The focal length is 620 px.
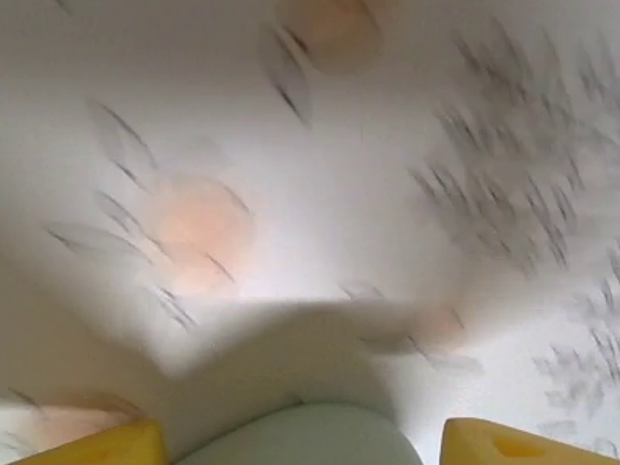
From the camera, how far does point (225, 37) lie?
0.218 ft

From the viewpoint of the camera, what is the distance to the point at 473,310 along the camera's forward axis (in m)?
0.098

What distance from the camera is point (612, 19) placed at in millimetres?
73

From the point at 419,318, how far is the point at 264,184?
0.035 meters

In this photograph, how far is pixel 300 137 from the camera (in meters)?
0.075

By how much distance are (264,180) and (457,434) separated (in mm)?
44

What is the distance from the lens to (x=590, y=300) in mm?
101

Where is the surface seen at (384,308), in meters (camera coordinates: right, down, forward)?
(0.011, 0.011, 0.094)

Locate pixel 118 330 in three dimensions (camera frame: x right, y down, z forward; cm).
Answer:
(-2.8, 1.4, 8.8)

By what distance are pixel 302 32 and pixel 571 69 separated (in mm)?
34

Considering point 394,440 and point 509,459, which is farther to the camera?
point 394,440

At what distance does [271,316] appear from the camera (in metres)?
0.091

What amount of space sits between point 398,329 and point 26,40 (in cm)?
6.6

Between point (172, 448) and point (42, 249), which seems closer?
point (42, 249)

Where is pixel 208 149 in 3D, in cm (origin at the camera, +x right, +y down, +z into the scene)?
(-1.2, -1.0, 7.4)

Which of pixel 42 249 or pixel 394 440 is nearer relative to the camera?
pixel 42 249

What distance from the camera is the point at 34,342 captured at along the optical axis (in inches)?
3.40

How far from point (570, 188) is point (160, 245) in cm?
5.7

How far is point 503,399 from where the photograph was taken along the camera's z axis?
0.113 metres

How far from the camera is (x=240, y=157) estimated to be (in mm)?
75

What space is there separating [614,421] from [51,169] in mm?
113
